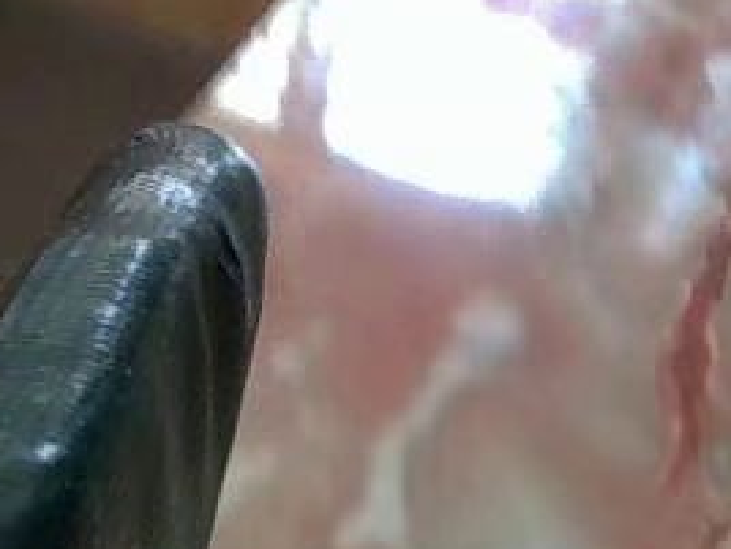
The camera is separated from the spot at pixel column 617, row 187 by 29.7 cm.
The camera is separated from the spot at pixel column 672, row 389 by 24.7 cm.
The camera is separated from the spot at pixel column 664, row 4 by 38.4 cm.
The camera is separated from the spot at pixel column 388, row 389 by 23.2 cm.
